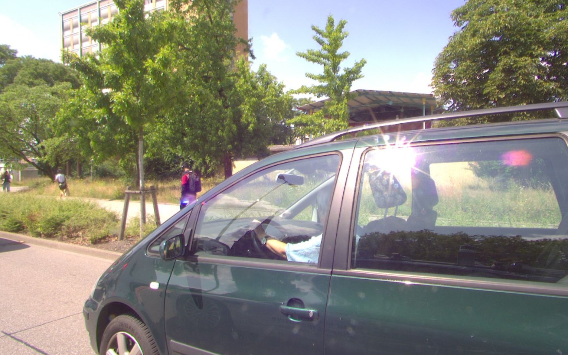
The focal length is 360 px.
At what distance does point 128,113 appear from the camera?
7.23 m

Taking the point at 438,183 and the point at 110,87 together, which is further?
the point at 110,87

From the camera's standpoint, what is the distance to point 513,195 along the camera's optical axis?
1.30m

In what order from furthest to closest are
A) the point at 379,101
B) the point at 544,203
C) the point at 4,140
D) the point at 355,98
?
1. the point at 379,101
2. the point at 4,140
3. the point at 355,98
4. the point at 544,203

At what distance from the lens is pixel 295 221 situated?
11.2ft

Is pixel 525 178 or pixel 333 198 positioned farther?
pixel 333 198

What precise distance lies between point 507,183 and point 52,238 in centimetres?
1017

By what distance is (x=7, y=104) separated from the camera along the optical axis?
27.4m

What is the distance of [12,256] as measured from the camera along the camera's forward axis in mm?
7398

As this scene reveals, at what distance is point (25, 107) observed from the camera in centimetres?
3062

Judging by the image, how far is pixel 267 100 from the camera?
17064 millimetres

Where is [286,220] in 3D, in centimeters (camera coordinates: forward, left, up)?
(358, -3, -41)

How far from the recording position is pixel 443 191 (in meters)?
1.46

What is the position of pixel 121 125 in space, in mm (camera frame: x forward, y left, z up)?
(7814, 3398, 1052)

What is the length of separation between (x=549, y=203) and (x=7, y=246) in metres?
10.3

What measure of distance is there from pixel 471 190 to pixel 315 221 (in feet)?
6.69

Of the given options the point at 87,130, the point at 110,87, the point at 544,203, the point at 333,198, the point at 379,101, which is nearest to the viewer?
the point at 544,203

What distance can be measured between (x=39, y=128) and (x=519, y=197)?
35.1 meters

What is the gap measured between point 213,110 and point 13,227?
1070 cm

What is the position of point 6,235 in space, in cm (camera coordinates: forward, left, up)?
(996, 732, -147)

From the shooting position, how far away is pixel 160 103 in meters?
7.99

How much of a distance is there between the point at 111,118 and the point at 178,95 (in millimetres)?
1491
